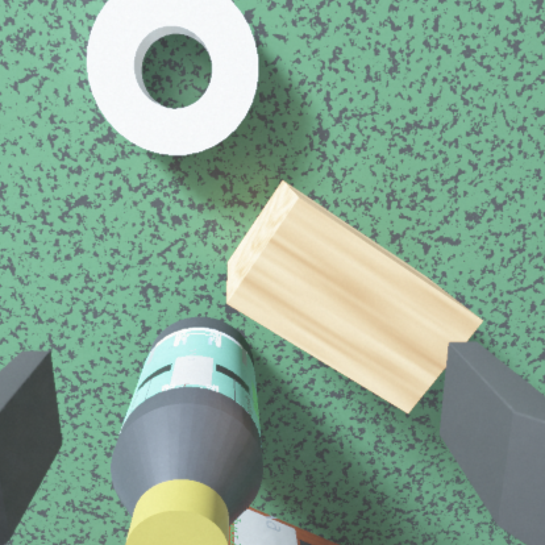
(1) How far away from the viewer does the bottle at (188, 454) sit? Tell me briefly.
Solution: Roughly 6 inches.
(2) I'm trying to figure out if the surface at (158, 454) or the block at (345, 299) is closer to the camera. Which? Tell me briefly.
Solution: The surface at (158, 454), it seems.
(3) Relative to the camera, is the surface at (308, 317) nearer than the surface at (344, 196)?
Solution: yes
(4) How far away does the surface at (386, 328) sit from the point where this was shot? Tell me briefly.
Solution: Looks like 8 inches.
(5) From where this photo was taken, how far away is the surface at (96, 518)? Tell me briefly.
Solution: Close to 11 inches.
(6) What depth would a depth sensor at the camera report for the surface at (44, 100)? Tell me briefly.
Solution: I'd say 9 inches.
